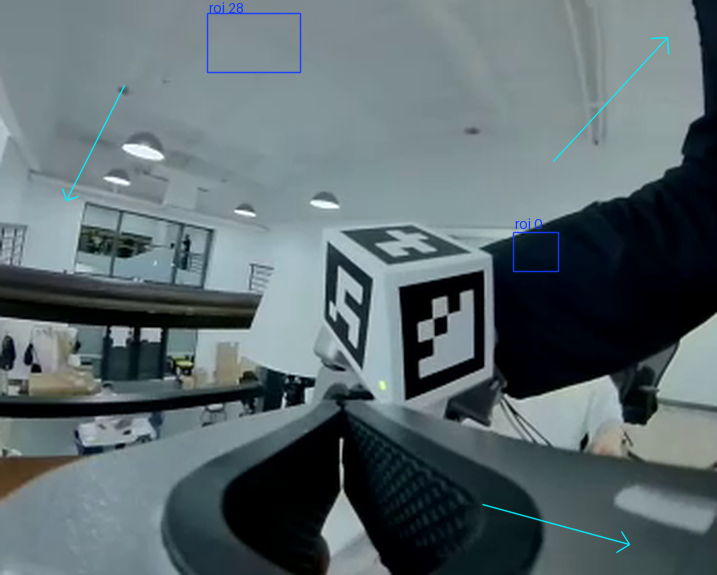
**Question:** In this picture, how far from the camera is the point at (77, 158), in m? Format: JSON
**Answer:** {"answer_m": 4.61}

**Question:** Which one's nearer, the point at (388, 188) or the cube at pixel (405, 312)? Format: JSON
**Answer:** {"answer": "cube at pixel (405, 312)"}

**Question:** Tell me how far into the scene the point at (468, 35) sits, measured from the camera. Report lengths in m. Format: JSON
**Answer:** {"answer_m": 2.47}

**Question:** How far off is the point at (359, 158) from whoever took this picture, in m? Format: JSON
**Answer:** {"answer_m": 5.83}

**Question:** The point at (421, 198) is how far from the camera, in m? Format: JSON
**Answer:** {"answer_m": 5.51}

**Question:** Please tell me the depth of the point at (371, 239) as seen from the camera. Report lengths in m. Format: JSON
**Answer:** {"answer_m": 0.17}

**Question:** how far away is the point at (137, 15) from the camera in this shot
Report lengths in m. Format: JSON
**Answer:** {"answer_m": 2.15}

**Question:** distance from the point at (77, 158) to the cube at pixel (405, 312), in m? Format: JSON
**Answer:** {"answer_m": 7.69}

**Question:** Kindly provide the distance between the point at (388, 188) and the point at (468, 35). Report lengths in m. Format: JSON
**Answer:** {"answer_m": 3.44}

